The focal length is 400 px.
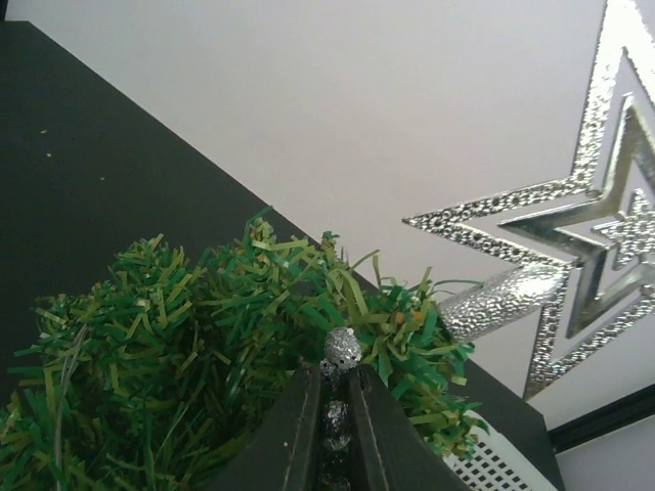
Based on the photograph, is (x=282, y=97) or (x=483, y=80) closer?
(x=483, y=80)

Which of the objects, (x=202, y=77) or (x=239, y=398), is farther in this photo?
(x=202, y=77)

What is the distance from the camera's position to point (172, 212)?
1.683ft

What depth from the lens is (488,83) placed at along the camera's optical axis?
0.505 metres

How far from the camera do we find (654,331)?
0.626 meters

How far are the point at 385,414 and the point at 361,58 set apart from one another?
0.536m

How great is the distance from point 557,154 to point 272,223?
0.414 metres

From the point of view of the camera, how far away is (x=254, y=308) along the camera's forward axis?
0.390 feet

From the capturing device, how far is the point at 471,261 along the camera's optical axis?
2.078ft

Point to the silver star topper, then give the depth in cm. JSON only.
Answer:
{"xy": [604, 235], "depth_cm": 8.6}

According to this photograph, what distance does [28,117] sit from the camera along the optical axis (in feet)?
1.549

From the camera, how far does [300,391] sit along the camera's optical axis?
0.077m

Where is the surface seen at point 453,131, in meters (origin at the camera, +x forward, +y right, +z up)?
(0.544, 0.178, 0.157)

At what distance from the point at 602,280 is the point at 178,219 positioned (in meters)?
0.491

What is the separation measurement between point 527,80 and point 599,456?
2.159ft

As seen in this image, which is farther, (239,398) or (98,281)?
(98,281)

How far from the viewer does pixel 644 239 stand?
0.085 metres

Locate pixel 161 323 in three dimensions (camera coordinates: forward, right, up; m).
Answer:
(0.129, -0.052, -0.025)
